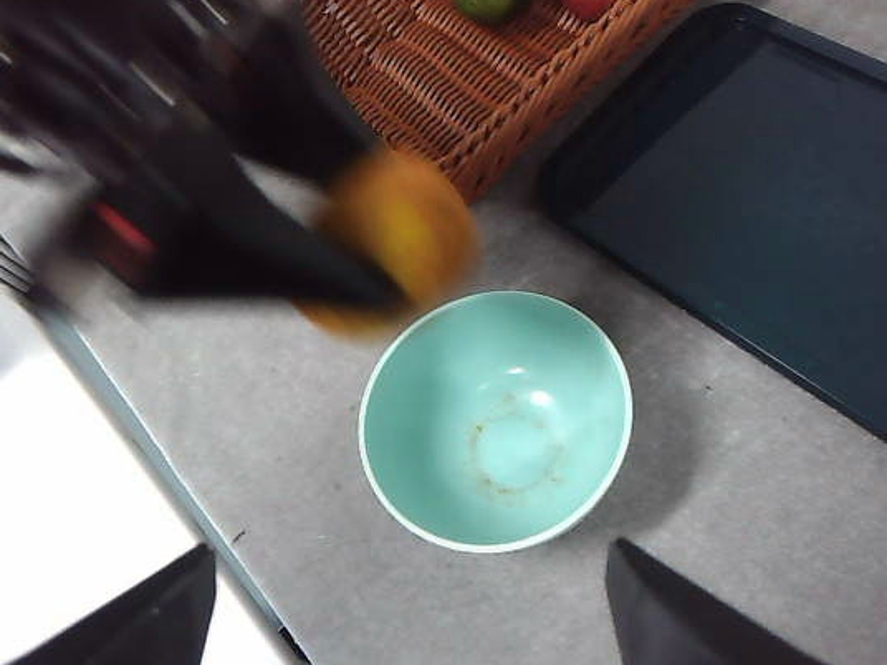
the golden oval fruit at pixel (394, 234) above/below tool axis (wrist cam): 3.7 centimeters up
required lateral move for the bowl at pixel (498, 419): right
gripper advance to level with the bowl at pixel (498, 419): 24.1 centimeters
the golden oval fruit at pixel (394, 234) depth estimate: 20.6 centimeters
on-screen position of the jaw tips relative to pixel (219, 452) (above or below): below
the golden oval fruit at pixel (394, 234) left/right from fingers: 0.5 centimeters to the left
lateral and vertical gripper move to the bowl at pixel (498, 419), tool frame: 4.4 centimeters to the right, 8.0 centimeters down
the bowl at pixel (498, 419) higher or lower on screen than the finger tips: higher
